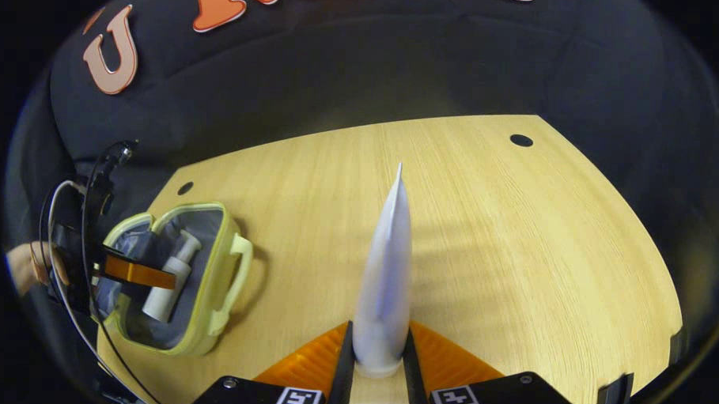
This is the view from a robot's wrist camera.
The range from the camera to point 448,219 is 351 millimetres.
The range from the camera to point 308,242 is 368 millimetres.
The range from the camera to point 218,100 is 459 millimetres.
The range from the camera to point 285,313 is 288 millimetres.
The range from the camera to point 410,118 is 553 millimetres.
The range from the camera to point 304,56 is 401 millimetres.
